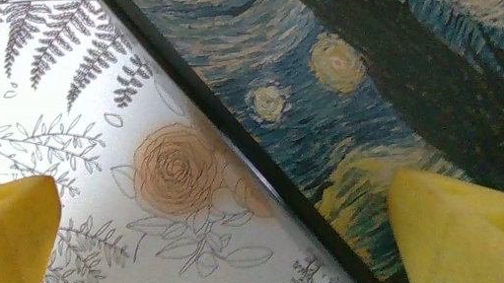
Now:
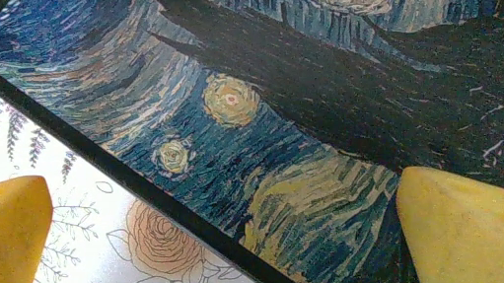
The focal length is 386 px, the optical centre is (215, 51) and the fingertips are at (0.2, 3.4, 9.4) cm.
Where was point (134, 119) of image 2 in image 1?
[235, 52]
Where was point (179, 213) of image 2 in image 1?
[260, 161]
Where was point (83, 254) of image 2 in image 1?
[83, 186]
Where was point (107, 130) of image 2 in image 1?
[203, 55]
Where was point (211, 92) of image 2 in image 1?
[320, 49]
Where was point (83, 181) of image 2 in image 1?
[91, 111]
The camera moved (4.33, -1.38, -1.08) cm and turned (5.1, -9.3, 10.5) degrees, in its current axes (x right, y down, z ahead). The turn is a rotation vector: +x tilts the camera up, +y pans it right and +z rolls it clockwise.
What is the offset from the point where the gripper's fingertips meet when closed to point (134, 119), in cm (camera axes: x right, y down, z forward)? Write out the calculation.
In image 1: (235, 52)
Lens distortion: small
Without the rotation = (235, 52) rotated by (-5.1, 9.3, -10.5) degrees = (302, 77)
Shift in x = 302 - 134 = 168 px
Pixels from centre = 302 - 215 = 87 px
Depth = (focal length * move right - pixels from centre * move ahead) / shift = (386 * 4.33 - 87 * (-1.08)) / 168 = (1671.38 - (-93.96)) / 168 = 1765.34 / 168 = 10.5 cm
Right of the camera = (x - centre x) * depth / focal length = (134 - 215) * 10.5 / 386 = -2.2 cm
Down from the camera = (y - centre y) * depth / focal length = (119 - 51) * 10.5 / 386 = 1.8 cm
From the fingertips = (right, down, depth) - fingertips = (-2.2, 1.8, 10.5) - (0.2, 3.4, 9.4) = (-2.4, -1.6, 1.1) cm
Between the fingers? no
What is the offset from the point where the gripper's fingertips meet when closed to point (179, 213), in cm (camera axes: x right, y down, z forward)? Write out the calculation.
In image 1: (260, 161)
Lens distortion: small
Without the rotation = (260, 161) rotated by (-5.1, 9.3, -10.5) degrees = (352, 187)
Shift in x = 352 - 179 = 173 px
Pixels from centre = 352 - 215 = 137 px
Depth = (focal length * move right - pixels from centre * move ahead) / shift = (386 * 4.33 - 137 * (-1.08)) / 173 = (1671.38 - (-147.96)) / 173 = 1819.34 / 173 = 10.5 cm
Right of the camera = (x - centre x) * depth / focal length = (179 - 215) * 10.5 / 386 = -1.0 cm
Down from the camera = (y - centre y) * depth / focal length = (213 - 51) * 10.5 / 386 = 4.4 cm
From the fingertips = (right, down, depth) - fingertips = (-1.0, 4.4, 10.5) - (0.2, 3.4, 9.4) = (-1.2, 1.0, 1.1) cm
Between the fingers? maybe
